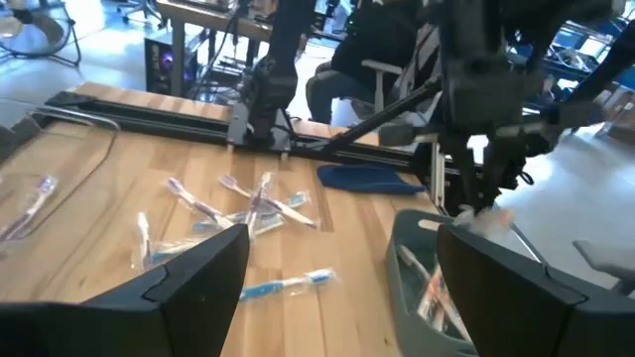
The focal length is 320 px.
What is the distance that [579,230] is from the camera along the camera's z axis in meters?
2.460

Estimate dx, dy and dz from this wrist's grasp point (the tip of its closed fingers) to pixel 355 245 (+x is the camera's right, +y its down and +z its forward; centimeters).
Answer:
(4.6, 8.0, 38.8)

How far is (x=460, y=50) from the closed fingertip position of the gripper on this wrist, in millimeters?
242

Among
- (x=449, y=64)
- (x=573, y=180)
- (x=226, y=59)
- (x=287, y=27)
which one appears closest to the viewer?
(x=449, y=64)

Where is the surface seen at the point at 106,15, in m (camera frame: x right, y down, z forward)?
(-2.469, -1.928, 3.686)

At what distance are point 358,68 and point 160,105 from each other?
1519 millimetres

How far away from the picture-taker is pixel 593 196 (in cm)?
306.7

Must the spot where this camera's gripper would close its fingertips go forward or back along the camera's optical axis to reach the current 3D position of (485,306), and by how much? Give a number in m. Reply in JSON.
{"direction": "back", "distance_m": 0.029}

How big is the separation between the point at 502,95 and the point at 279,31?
15.00 inches

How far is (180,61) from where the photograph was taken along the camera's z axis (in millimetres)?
1818

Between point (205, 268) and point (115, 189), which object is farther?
point (115, 189)

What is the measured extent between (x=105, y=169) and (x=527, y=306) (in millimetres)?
572

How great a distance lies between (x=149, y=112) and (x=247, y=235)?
65.0cm

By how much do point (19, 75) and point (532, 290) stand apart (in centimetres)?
328.2

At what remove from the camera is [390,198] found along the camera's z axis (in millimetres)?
628

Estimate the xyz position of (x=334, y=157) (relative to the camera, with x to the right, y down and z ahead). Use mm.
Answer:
(33, -52, 690)

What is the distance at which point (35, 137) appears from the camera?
512 mm

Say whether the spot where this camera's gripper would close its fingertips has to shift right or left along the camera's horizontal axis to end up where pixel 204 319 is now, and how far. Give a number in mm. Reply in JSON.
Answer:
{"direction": "left", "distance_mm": 36}

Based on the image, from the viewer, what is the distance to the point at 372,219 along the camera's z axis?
0.560m

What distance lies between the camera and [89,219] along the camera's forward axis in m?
0.411

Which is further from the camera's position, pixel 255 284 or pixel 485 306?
pixel 255 284

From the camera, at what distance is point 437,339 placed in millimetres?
315

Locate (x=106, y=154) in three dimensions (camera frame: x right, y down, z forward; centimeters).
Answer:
(-35.1, -4.5, 52.5)

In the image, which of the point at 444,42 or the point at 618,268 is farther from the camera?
the point at 618,268

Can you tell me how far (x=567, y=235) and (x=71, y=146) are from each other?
115.65 inches

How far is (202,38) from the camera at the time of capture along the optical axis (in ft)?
8.728

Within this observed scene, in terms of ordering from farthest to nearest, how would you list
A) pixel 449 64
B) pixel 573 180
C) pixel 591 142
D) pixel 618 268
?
pixel 591 142 → pixel 573 180 → pixel 618 268 → pixel 449 64
